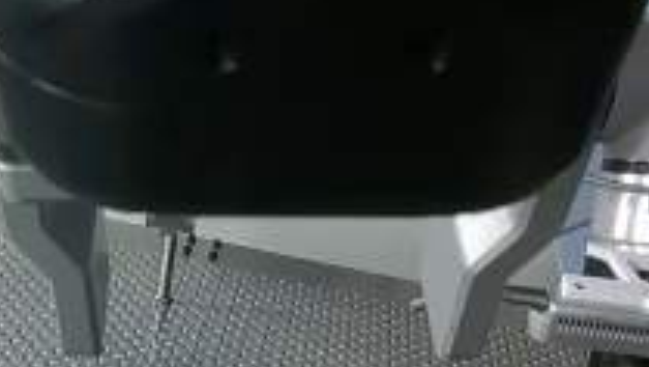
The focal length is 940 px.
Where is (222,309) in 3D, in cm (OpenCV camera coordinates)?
(-10.1, 12.5, 92.9)

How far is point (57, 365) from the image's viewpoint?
0.781m

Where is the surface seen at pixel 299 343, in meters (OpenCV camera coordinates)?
(-0.023, 0.153, 0.898)

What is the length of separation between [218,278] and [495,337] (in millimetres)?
292

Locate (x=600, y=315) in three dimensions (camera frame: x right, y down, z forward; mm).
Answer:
(144, 70, 516)

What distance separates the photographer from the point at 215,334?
2.894 feet

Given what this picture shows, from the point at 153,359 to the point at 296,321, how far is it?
0.171m

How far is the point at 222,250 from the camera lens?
1.051 meters

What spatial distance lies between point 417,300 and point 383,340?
9.9 cm

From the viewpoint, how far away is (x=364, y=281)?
1051 mm

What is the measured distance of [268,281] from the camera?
3.301 feet

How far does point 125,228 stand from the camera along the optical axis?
3.442 feet

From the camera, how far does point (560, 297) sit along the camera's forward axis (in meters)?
0.511

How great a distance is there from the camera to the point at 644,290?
526mm

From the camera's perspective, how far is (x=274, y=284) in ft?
3.279
